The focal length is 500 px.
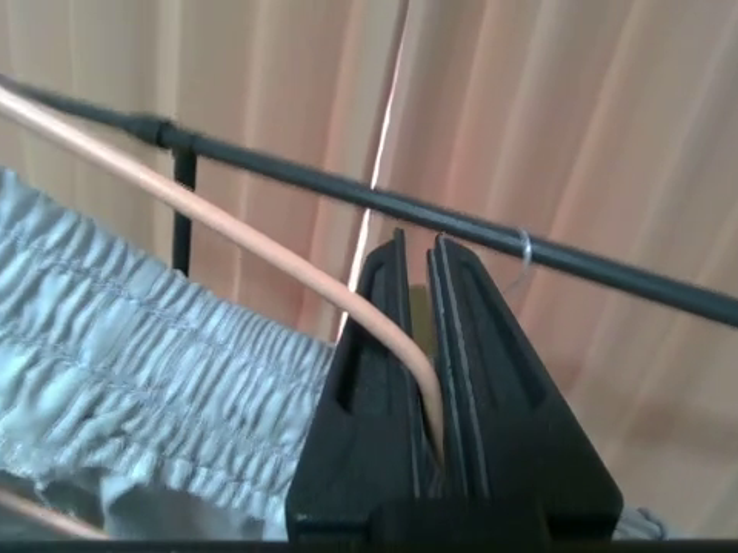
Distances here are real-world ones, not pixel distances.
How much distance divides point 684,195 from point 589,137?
12.0cm

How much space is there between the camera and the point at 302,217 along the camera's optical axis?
703mm

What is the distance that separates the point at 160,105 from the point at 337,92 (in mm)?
272

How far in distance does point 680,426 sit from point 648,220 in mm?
301

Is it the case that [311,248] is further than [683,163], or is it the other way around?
[311,248]

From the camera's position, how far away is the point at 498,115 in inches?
22.08

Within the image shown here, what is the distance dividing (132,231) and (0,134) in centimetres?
28.8

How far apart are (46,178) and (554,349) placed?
865 millimetres

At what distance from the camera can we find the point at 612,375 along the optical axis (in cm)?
65.7

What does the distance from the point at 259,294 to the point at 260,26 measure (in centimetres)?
40.0

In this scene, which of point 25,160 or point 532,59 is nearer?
point 532,59

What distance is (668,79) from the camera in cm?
49.4

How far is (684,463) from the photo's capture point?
0.674 meters

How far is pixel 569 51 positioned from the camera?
0.513 metres

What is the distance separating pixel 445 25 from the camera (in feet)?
1.788

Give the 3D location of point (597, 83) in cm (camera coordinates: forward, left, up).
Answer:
(51.9, -24.2, 20.4)

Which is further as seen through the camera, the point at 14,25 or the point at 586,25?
the point at 14,25

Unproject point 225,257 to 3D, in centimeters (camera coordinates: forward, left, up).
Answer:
(80.2, 22.7, 3.0)

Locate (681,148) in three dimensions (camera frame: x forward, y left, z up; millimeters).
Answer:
(512, -329, 135)

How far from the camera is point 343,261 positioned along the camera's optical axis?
71.1 centimetres

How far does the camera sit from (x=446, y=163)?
60.9 centimetres
